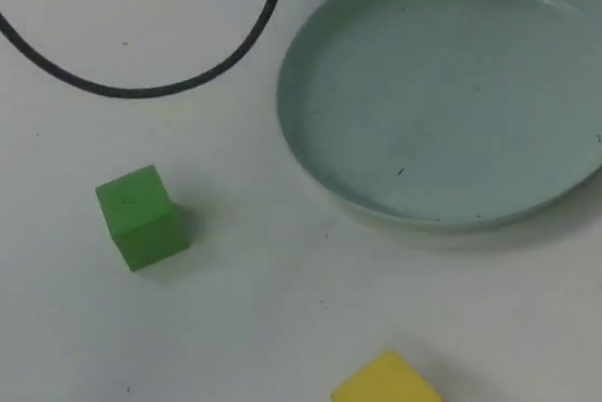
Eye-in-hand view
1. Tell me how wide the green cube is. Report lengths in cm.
approx. 3.5 cm
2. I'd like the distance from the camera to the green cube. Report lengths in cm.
approx. 49.7 cm
